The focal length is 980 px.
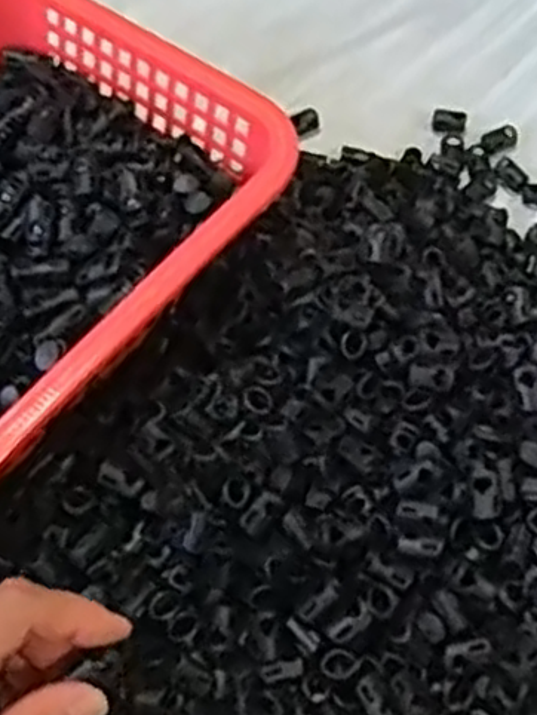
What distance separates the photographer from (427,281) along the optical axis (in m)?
0.450

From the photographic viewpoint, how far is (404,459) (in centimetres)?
41.7

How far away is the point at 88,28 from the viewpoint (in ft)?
1.683

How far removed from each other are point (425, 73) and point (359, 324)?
0.224m

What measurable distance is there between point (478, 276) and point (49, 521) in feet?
0.738

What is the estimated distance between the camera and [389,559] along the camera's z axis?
397 mm

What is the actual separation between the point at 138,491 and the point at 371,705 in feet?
0.423

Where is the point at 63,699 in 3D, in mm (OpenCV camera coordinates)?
(-66, 110, 330)

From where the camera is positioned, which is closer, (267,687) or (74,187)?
(267,687)

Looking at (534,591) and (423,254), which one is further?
(423,254)

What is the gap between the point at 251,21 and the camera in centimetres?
61.2

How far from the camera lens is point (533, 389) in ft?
1.366

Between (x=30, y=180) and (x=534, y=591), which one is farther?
(x=30, y=180)

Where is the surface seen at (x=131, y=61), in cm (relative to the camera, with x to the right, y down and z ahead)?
(-7.2, -15.5, 50.4)

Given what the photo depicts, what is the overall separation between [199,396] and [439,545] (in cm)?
12.0

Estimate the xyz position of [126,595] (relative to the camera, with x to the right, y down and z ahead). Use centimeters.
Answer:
(-5.8, 9.7, 41.4)

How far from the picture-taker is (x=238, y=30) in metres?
0.608

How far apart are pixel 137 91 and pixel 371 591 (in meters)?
0.283

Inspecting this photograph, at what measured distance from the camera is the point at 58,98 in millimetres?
497

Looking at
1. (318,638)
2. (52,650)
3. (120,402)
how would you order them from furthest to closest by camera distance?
(120,402)
(318,638)
(52,650)

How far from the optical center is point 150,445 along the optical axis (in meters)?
0.422

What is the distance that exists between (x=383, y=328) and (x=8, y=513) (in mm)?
179

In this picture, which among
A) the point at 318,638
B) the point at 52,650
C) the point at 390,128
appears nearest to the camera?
the point at 52,650
